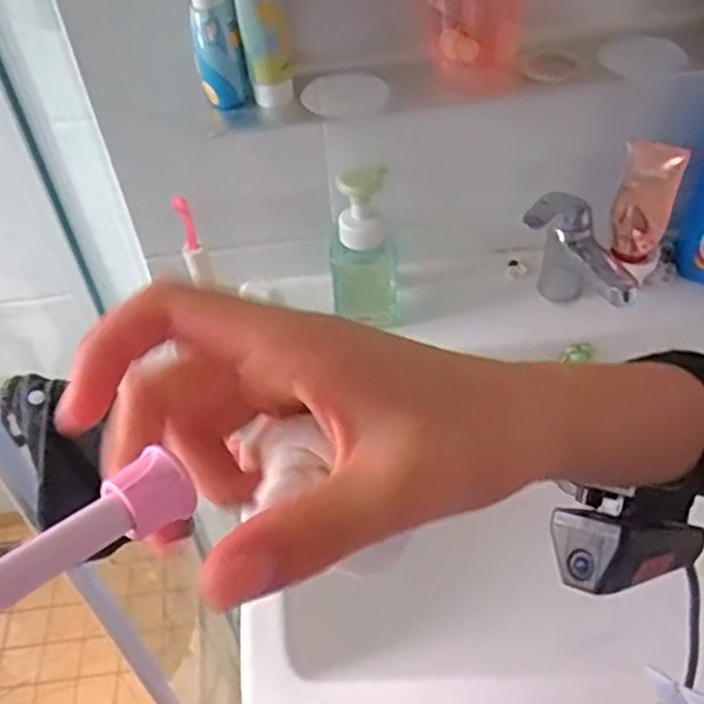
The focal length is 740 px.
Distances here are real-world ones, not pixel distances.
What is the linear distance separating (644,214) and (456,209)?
0.198 metres

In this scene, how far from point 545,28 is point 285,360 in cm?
54.9

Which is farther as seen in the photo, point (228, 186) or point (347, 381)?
point (228, 186)

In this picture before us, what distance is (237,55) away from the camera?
0.606 metres

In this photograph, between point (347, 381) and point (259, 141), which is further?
point (259, 141)

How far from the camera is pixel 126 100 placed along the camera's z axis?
2.327ft

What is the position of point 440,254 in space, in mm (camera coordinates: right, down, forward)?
(102, -113, 861)

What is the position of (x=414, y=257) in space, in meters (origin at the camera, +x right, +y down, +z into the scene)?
(0.072, -0.109, 0.860)

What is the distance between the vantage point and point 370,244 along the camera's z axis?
0.766 metres

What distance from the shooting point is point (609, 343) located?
2.694 ft

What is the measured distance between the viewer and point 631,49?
683 millimetres

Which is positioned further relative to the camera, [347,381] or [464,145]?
[464,145]

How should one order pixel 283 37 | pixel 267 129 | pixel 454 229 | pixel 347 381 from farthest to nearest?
pixel 454 229
pixel 267 129
pixel 283 37
pixel 347 381

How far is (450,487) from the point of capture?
195 mm

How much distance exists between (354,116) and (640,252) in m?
0.353

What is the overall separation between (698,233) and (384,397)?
735mm

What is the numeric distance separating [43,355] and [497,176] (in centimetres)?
50.1

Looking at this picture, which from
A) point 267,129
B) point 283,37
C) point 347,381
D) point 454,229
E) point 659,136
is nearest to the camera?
point 347,381

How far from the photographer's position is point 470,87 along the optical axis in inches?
26.72

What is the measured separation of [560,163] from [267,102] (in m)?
0.310

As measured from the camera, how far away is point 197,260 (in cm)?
70.6

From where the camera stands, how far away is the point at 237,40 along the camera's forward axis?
599mm

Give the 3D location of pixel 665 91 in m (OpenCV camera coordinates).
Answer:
(0.283, -0.235, 0.671)
